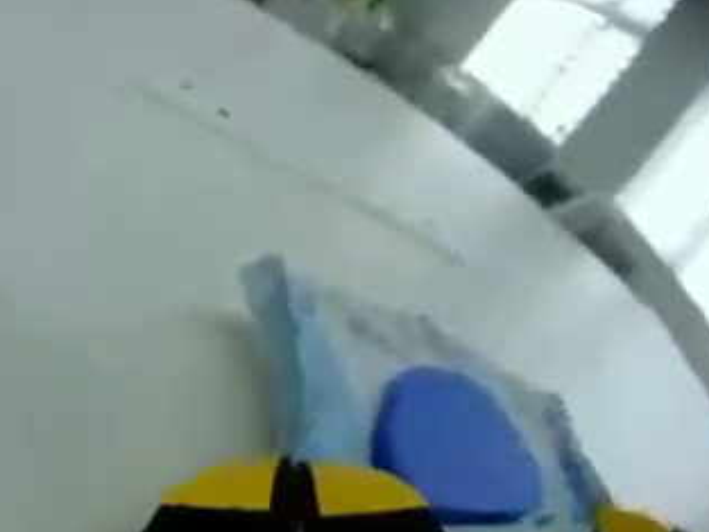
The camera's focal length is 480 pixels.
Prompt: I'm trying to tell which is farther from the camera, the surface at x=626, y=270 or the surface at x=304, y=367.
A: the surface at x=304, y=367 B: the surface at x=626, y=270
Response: B: the surface at x=626, y=270

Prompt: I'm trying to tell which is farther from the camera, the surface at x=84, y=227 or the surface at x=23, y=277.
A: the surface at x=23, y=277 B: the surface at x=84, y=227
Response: B: the surface at x=84, y=227

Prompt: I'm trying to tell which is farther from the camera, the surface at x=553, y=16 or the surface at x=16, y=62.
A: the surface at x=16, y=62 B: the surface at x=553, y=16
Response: B: the surface at x=553, y=16

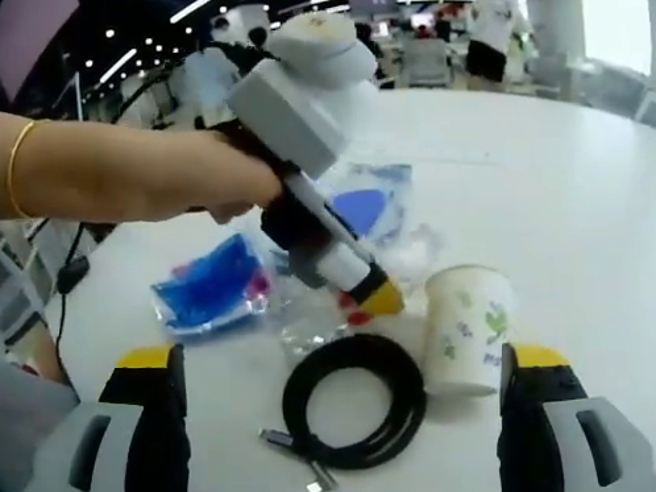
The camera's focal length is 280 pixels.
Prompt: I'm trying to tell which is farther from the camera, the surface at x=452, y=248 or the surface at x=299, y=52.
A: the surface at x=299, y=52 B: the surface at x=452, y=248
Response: B: the surface at x=452, y=248

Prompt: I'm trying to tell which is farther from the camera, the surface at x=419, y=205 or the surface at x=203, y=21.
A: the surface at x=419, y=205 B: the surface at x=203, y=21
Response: B: the surface at x=203, y=21

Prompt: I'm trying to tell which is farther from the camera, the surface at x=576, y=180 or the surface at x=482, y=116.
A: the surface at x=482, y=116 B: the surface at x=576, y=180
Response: A: the surface at x=482, y=116

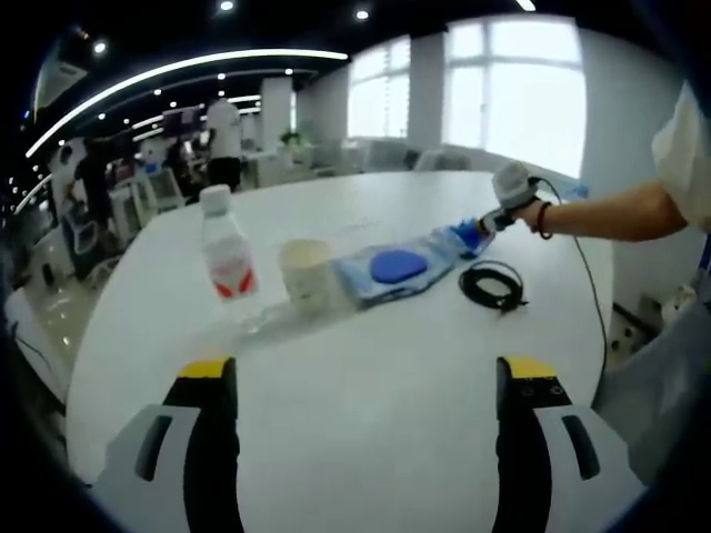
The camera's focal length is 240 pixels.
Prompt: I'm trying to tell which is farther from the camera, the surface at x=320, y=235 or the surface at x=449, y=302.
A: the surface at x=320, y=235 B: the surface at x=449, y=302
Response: A: the surface at x=320, y=235

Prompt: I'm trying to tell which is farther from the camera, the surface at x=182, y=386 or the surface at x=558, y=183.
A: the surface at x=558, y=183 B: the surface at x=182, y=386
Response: A: the surface at x=558, y=183

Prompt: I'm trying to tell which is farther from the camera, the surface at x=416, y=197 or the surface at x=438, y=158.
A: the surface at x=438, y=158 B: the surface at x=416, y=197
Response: A: the surface at x=438, y=158

